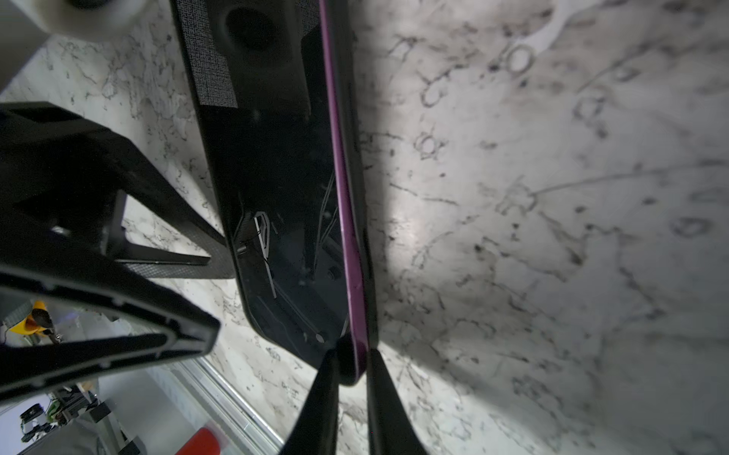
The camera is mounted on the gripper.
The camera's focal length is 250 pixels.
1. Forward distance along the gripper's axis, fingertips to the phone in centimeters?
2.2 centimeters
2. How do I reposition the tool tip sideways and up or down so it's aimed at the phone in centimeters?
1.6 centimeters left; 2.4 centimeters up
